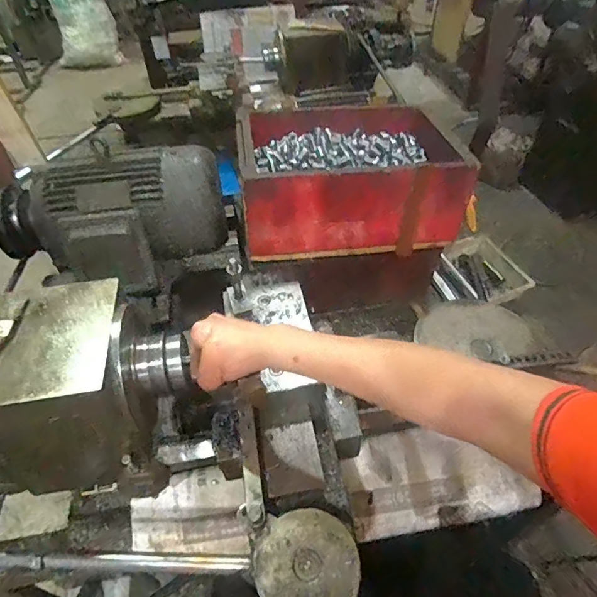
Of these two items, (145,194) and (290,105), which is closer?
(145,194)

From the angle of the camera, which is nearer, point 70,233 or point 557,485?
point 557,485

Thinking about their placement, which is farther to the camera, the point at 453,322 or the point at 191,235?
the point at 191,235

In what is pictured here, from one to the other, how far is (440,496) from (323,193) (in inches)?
18.51

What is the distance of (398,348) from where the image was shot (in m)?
0.372

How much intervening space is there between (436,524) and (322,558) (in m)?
0.265

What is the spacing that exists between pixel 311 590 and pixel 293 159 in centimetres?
58.2

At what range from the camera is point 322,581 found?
407mm

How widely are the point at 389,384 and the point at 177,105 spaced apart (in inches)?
43.79

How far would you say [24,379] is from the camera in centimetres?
41.8

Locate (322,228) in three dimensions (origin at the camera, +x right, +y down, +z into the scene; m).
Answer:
(0.038, -0.111, 0.680)

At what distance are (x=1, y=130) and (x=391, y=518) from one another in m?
0.982

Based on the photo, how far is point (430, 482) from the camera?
2.031ft

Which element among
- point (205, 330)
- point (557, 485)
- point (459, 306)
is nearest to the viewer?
point (557, 485)

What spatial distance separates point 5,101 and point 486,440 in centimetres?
94.2

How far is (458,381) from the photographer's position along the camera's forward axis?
34.1 cm

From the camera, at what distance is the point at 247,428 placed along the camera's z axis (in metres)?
0.510

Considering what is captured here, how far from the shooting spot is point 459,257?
955 millimetres

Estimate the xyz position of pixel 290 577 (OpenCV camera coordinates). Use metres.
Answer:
(-0.008, 0.267, 0.411)

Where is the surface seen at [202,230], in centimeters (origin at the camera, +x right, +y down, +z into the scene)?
(-17.0, -12.0, 75.6)

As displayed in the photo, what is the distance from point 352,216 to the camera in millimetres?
680

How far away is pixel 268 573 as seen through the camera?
0.415m

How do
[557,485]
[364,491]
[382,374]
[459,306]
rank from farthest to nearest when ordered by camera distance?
[459,306], [364,491], [382,374], [557,485]
